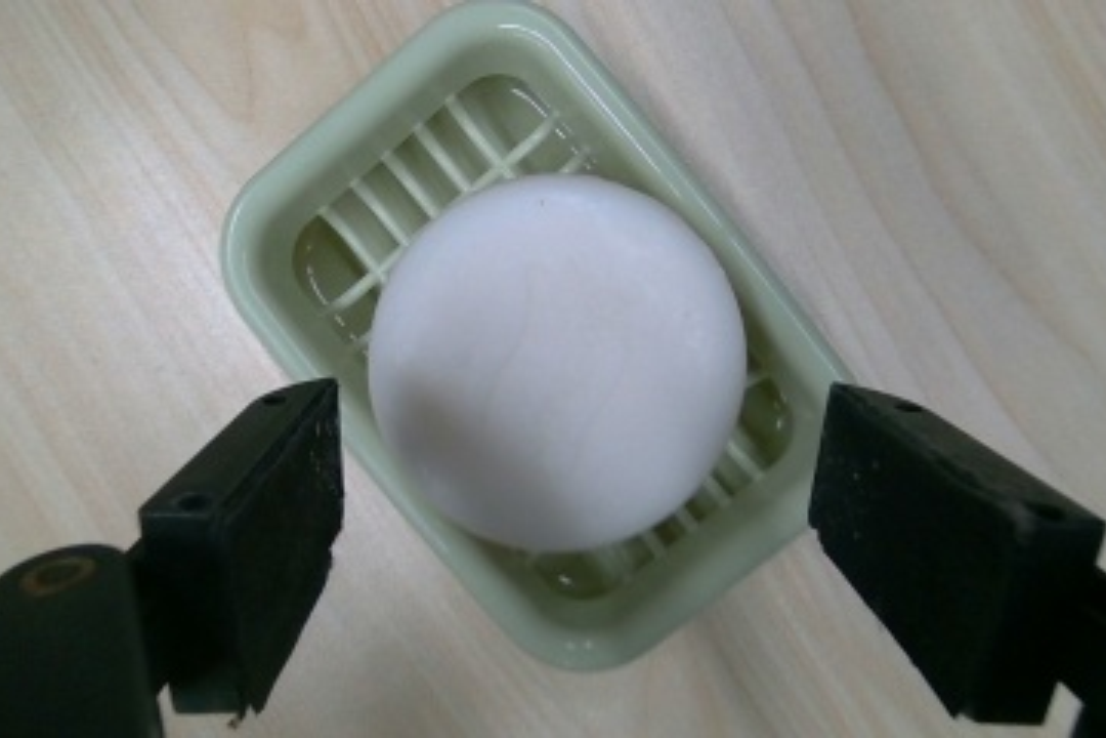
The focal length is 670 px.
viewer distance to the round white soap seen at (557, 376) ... 4 inches
